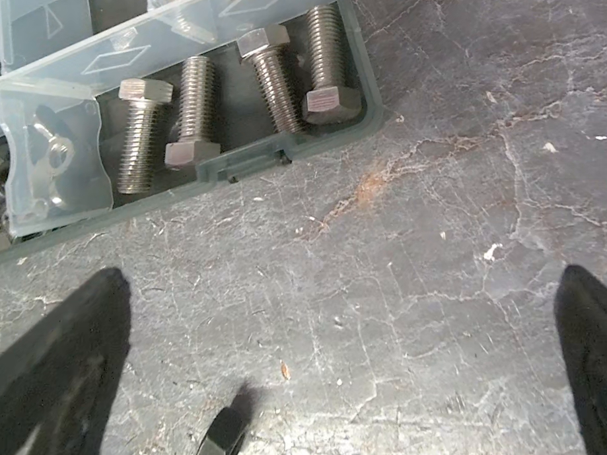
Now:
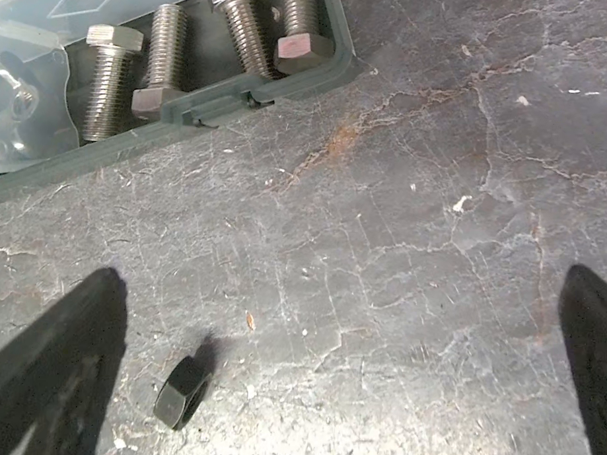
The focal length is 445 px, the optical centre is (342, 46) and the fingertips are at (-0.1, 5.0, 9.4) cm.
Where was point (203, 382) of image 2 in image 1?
[241, 434]
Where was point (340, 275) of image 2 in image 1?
[373, 324]
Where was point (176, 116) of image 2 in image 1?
[211, 174]
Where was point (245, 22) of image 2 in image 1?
[273, 74]
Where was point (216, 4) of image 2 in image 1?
[245, 58]
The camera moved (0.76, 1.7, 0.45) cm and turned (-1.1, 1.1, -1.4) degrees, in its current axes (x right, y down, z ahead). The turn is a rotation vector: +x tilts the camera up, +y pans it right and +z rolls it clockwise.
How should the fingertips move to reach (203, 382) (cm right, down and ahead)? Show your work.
Match in image 1: (241, 434)
Lens distortion: small, but non-square pixels can throw off triangulation
Estimated depth ≈ 18.0 cm
Right of the camera ≈ -5.6 cm
Down from the camera ≈ 12.8 cm
From the fingertips = (right, down, depth) − fingertips = (-5.6, 12.8, 18.0) − (-0.1, 5.0, 9.4) = (-5.5, 7.8, 8.6) cm
Between the fingers? no
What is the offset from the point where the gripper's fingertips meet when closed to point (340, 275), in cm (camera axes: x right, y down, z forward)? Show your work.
Match in image 1: (373, 324)
Lens distortion: small, but non-square pixels can throw off triangulation
Estimated depth ≈ 18.6 cm
Right of the camera ≈ -0.1 cm
Down from the camera ≈ 9.0 cm
From the fingertips = (right, down, depth) − fingertips = (-0.1, 9.0, 18.6) − (-0.1, 5.0, 9.4) = (0.0, 4.0, 9.2) cm
Between the fingers? no
